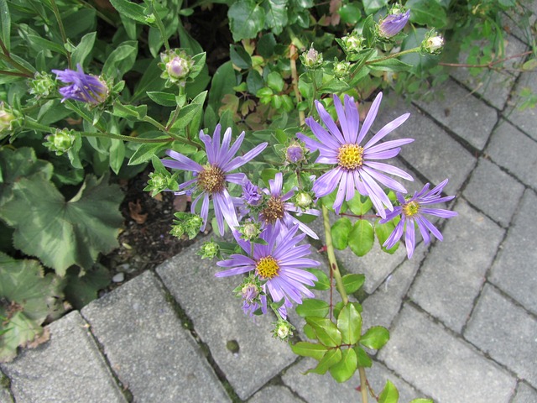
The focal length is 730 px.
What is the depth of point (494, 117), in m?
0.612
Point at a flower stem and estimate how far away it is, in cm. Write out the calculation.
Pixel: (332, 256)
Opposite edges: (322, 207), (366, 400)
Size in pixels = √((366 - 322)² + (400 - 207)²) = 198 px
Real size ≈ 11.5 cm
Distance = focal length × real size / size in pixels = 730 × 11.5 / 198 = 42.4 cm
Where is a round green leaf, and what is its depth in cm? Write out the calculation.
Pixel: (362, 238)
Opposite edges: (359, 255), (364, 220)
Size in pixels = √((364 - 359)² + (255 - 220)²) = 35 px
Real size ≈ 2.1 cm
Distance = focal length × real size / size in pixels = 730 × 2.1 / 35 = 43.8 cm
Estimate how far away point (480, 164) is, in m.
0.599
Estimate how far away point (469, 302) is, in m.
0.567
